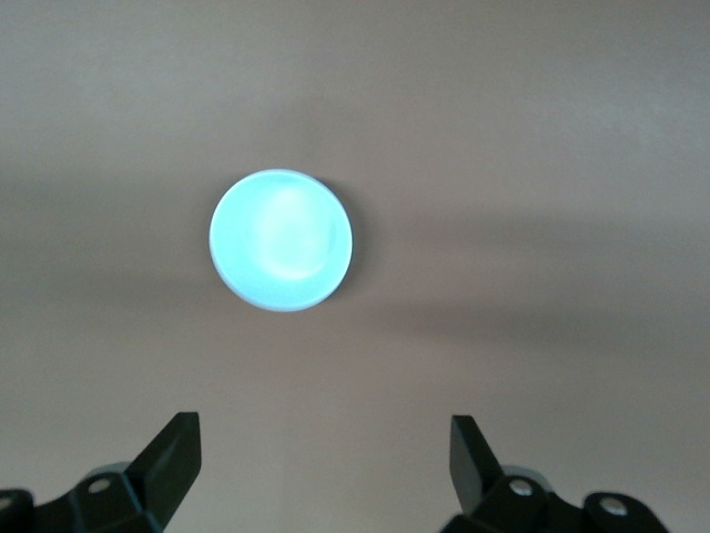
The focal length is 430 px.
In this image, the spot at 21,435 is behind the spot at 430,68 by roughly 122 mm.
The direct distance between the spot at 467,207 and the spot at 430,68 works out to 122 mm.
The distance of the spot at 657,140 from the spot at 27,100 is about 552 mm.
From the spot at 516,337 to the spot at 616,384 it is 119 mm.
Measured from the camera, the spot at 27,100 is 376 mm away.
Between the spot at 657,140 and the spot at 616,384, the object deeper in the scene is the spot at 616,384.
In this image, the depth of the spot at 467,207 is roughly 389 mm.
